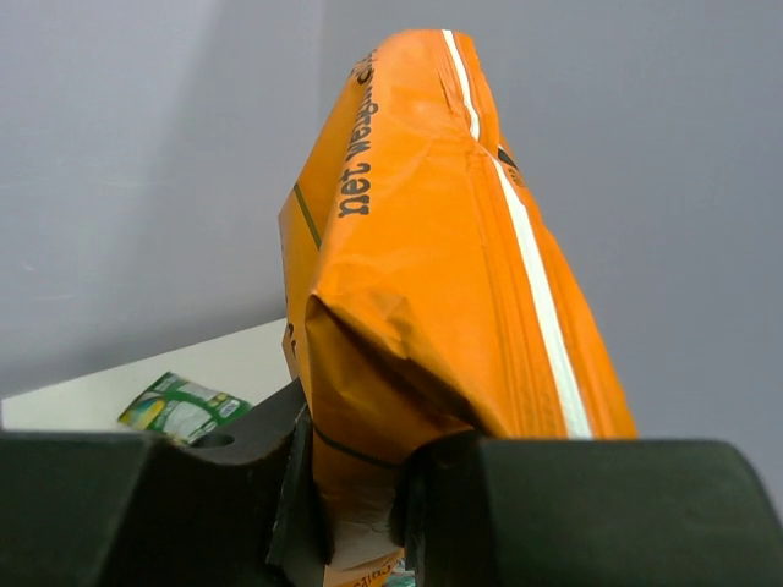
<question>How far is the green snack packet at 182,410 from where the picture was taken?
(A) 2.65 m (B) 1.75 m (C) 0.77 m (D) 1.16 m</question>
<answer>C</answer>
